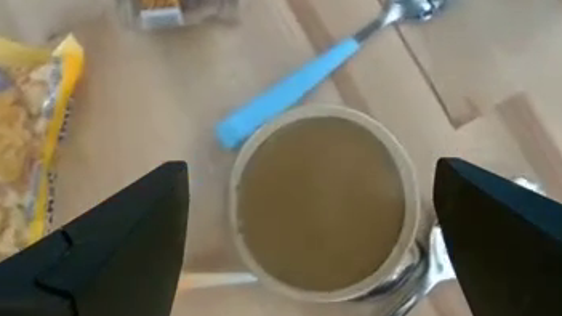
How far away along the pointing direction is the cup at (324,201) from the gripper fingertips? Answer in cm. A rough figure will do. approximately 4cm
